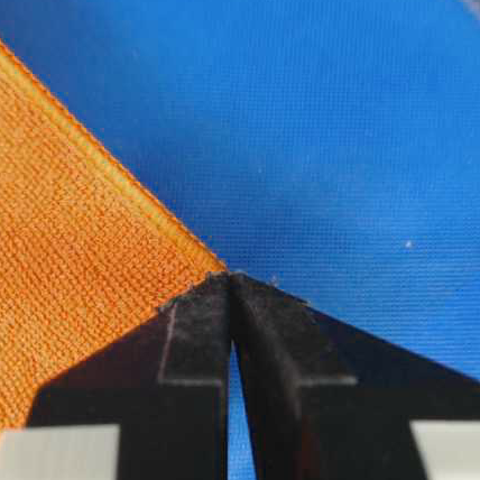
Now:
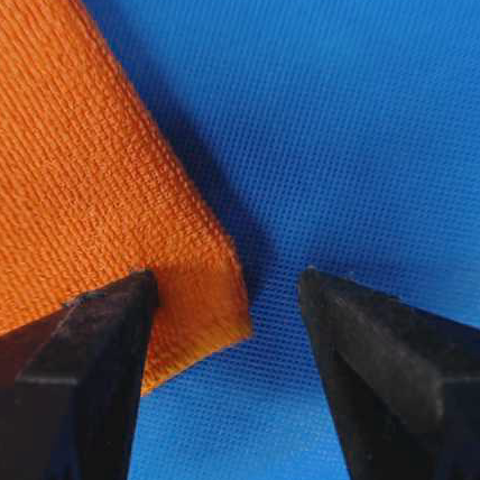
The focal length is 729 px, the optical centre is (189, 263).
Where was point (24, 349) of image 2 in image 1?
on the gripper
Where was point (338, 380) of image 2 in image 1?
on the gripper
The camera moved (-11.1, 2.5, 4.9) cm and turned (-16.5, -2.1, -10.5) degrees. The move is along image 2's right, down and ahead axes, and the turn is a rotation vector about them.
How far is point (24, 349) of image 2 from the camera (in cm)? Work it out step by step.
Match in image 1: it moves with the camera, so can't triangulate
Depth by eye ~ 10.3 cm
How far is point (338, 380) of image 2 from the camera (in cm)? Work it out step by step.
Match in image 1: it moves with the camera, so can't triangulate
Depth by eye ~ 14.3 cm
